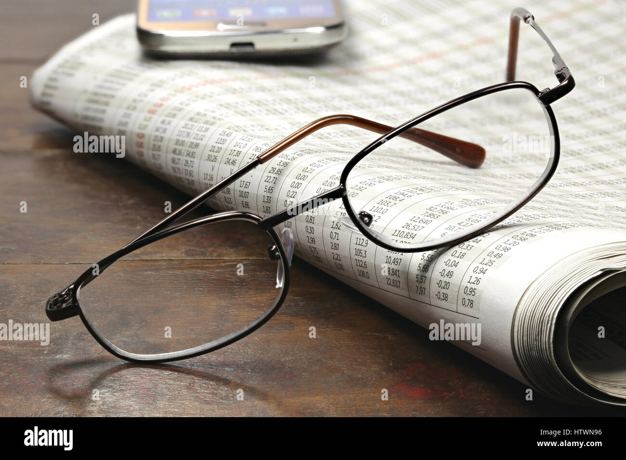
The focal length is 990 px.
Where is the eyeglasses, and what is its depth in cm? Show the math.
Pixel: (376, 207)
Edges: (53, 320), (571, 87)
Size in the image = sqrt((571 - 53)^2 + (320 - 87)^2) = 568 px
Physical size: about 13.5 cm
Depth = focal length * physical size / size in the image = 990 * 13.5 / 568 = 23.5 cm
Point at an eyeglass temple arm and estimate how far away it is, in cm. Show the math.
Pixel: (416, 135)
Edges: (131, 243), (479, 145)
Size in the image = sqrt((479 - 131)^2 + (243 - 145)^2) = 362 px
Physical size: about 9.1 cm
Depth = focal length * physical size / size in the image = 990 * 9.1 / 362 = 24.9 cm
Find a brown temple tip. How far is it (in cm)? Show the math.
Pixel: (449, 146)
Edges: (404, 131), (484, 159)
Size in the image = sqrt((484 - 404)^2 + (159 - 131)^2) = 85 px
Physical size: about 2.3 cm
Depth = focal length * physical size / size in the image = 990 * 2.3 / 85 = 26.8 cm
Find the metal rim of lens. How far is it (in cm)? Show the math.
Pixel: (430, 115)
Edges: (351, 218), (556, 121)
Size in the image = sqrt((556 - 351)^2 + (218 - 121)^2) = 227 px
Physical size: about 5.0 cm
Depth = focal length * physical size / size in the image = 990 * 5.0 / 227 = 21.8 cm
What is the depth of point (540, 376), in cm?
19.5
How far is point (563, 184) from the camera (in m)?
0.260
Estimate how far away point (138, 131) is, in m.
0.288
